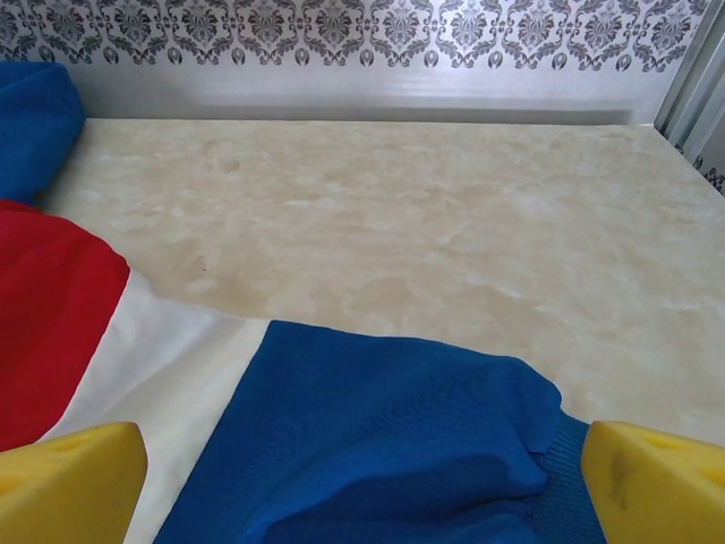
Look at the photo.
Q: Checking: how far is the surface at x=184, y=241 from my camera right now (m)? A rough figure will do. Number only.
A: 0.28
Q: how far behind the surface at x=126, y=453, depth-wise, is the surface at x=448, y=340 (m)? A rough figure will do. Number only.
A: 0.14
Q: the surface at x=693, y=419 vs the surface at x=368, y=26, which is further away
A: surface at x=368, y=26
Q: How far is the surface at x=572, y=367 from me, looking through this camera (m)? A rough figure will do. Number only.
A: 0.22
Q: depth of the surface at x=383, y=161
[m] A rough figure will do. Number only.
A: 0.36
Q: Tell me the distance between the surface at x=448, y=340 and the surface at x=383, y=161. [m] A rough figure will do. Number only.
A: 0.18
